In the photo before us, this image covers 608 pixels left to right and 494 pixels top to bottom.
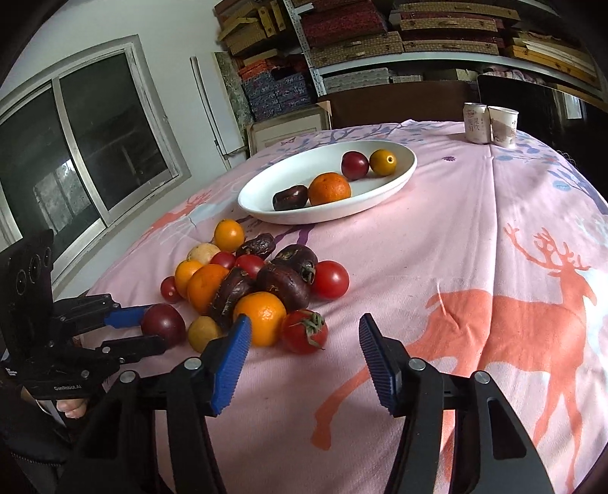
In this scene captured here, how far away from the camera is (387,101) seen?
104.8cm

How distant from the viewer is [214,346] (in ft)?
0.286

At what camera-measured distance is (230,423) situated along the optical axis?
0.329 feet

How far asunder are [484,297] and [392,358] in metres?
0.101

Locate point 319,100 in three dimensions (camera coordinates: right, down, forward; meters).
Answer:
(0.091, -0.908, 1.251)

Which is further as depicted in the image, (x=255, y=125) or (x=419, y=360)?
(x=255, y=125)

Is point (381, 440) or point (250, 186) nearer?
point (381, 440)

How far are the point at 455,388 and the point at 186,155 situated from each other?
159.7cm

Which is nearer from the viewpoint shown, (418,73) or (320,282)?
(320,282)

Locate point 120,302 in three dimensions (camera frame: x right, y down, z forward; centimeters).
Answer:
(-25.8, 7.4, 24.9)

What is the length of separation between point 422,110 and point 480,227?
114.9cm

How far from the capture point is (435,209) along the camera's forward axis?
0.223 metres

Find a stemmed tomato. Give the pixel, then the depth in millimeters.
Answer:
[305,331], 124 millimeters

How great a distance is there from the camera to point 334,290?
0.520ft

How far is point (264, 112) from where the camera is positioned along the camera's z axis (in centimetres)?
154.2

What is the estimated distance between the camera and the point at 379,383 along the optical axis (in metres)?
0.076

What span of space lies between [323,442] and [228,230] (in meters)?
0.227

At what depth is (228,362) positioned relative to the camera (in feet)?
0.264
